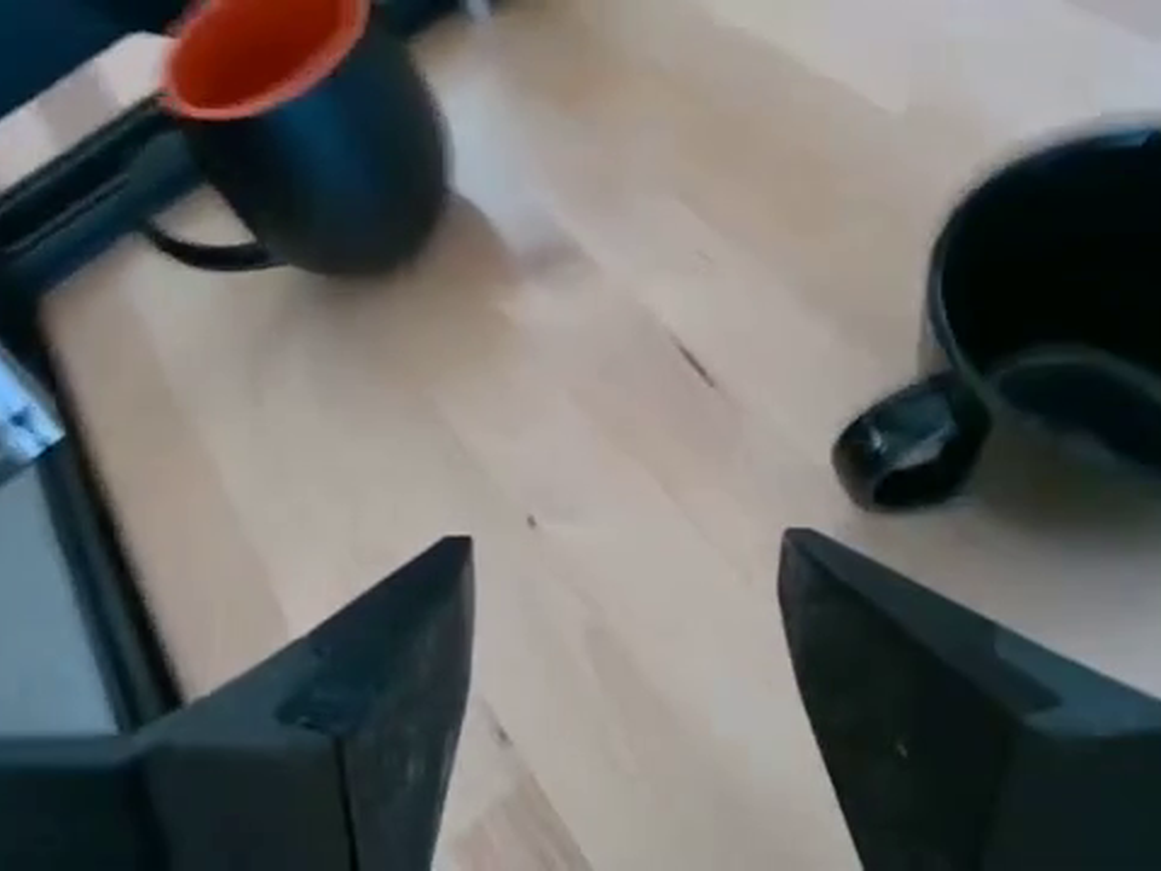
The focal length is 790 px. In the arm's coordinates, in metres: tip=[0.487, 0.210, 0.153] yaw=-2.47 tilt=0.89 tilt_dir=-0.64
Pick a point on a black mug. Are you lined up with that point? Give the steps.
Black mug: at (1130, 339)
Where the gripper would land if lowered straight down: (751, 726)
Error right in the picture ≈ 0.136 m
Error up in the picture ≈ 0.112 m
Picture right, in the arm's axes = (cos(yaw), sin(yaw)) = (cos(-2.47), sin(-2.47)) = (-0.783, -0.622)
Picture up, in the arm's axes = (-sin(yaw), cos(yaw)) = (0.622, -0.783)
Move = error right × picture right + error up × picture up = 0.136 × (-0.783, -0.622) + 0.112 × (0.622, -0.783) = (-0.037, -0.172) m
Target = tip + move = (0.487, 0.210) + (-0.037, -0.172) = (0.450, 0.038) m
Distance to move = √((-0.037)² + (-0.172)²) = 0.176 m
Lined up (within 0.02 m)? 0.176 ≥ 0.02, so no
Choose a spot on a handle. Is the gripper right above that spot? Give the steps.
Handle: at (905, 451)
Where the gripper would land if lowered straight down: (751, 726)
Error right in the picture ≈ 0.054 m
Error up in the picture ≈ 0.061 m
Picture right, in the arm's axes = (cos(yaw), sin(yaw)) = (cos(-2.47), sin(-2.47)) = (-0.783, -0.622)
Picture up, in the arm's axes = (-sin(yaw), cos(yaw)) = (0.622, -0.783)
Move = error right × picture right + error up × picture up = 0.054 × (-0.783, -0.622) + 0.061 × (0.622, -0.783) = (-0.004, -0.081) m
Target = tip + move = (0.487, 0.210) + (-0.004, -0.081) = (0.483, 0.129) m
Distance to move = √((-0.004)² + (-0.081)²) = 0.081 m
Lined up (within 0.02 m)? 0.081 ≥ 0.02, so no
